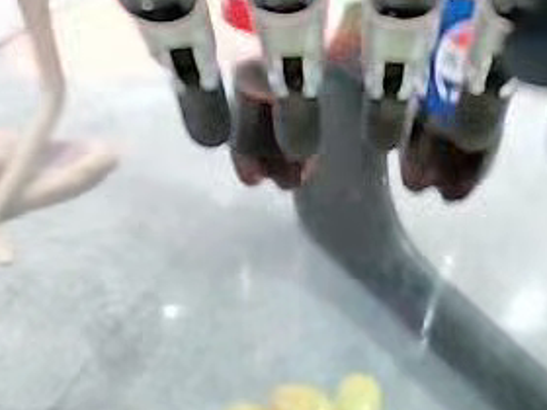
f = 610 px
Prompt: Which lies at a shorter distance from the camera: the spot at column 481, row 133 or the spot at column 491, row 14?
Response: The spot at column 491, row 14

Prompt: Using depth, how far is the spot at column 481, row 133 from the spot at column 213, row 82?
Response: 6.7 cm

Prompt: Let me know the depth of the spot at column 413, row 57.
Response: 14.3 cm

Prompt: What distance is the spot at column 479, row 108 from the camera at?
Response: 14.7 cm

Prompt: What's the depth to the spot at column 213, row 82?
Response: 15.1 cm

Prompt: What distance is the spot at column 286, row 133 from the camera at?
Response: 16.1 cm

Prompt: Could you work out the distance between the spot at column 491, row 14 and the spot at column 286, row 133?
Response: 5.7 cm

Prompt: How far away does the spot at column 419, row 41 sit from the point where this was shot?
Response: 13.8 cm

